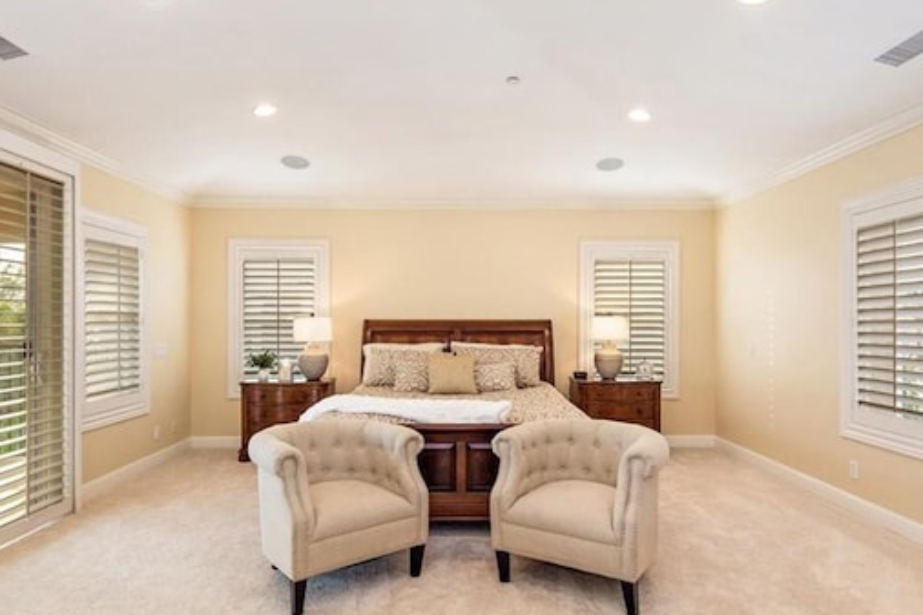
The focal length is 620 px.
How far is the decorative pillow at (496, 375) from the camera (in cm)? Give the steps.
Endpoints: (474, 375), (516, 375)
Actual span: about 37.0 cm
Apparent span = 516 - 474 = 42 px
Depth = focal length * actual span / apparent span = 620 * 37.0 / 42 = 546.2 cm
